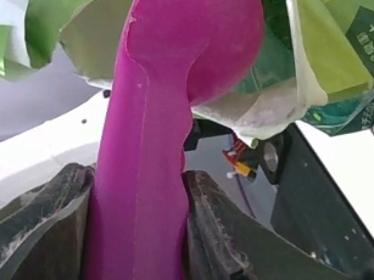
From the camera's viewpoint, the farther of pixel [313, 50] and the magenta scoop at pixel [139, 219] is pixel [313, 50].
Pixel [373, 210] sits forty centimetres from the camera.
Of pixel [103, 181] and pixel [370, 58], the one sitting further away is pixel [370, 58].
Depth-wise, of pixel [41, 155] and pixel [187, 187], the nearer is pixel [187, 187].
